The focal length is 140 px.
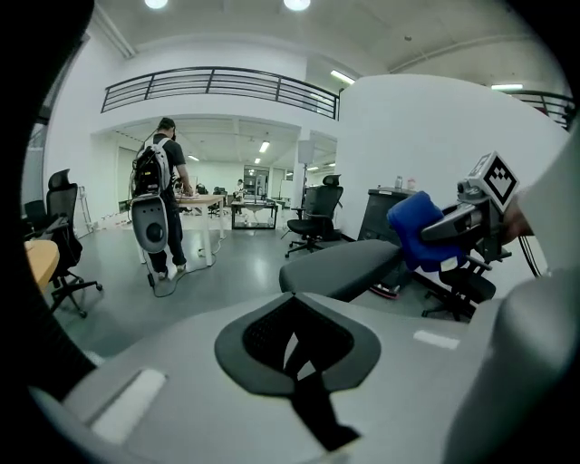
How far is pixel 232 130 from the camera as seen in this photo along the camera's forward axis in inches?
118.07

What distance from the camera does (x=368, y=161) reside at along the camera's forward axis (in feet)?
7.031

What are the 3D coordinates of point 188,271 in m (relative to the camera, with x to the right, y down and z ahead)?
(-1.161, 0.488, 1.276)

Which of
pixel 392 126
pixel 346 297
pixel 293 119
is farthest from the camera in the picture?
pixel 293 119

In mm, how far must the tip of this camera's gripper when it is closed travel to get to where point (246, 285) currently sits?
1329

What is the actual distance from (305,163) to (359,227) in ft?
4.977

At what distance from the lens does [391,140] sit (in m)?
1.646

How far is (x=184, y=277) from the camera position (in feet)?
3.818

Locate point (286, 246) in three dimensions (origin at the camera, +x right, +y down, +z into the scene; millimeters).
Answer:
(-87, 313, 2212)

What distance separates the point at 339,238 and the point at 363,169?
1.434 m

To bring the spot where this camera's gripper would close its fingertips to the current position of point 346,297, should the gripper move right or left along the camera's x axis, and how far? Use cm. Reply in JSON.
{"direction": "right", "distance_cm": 4.8}

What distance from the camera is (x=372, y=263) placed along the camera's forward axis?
161mm

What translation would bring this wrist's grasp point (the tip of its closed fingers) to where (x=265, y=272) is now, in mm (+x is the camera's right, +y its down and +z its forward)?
(-304, 451, 1381)

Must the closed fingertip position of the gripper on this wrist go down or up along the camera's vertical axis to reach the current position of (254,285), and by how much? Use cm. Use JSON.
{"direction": "down", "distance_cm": 51.2}

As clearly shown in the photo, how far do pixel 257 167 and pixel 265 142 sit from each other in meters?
1.736

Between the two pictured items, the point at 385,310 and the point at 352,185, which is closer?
the point at 385,310

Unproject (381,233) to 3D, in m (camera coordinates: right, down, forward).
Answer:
(0.867, 0.055, 1.201)

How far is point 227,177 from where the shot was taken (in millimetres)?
5336

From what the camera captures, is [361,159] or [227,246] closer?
[227,246]

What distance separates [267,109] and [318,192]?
2.130 meters

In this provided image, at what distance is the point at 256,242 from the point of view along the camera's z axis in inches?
90.23

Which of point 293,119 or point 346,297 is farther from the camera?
point 293,119

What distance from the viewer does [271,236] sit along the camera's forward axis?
2.652 m

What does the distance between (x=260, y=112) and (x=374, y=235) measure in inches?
119.15

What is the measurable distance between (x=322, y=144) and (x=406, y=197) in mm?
3402

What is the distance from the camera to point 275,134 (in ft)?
10.680

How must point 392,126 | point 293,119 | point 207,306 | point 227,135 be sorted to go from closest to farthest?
1. point 207,306
2. point 392,126
3. point 293,119
4. point 227,135
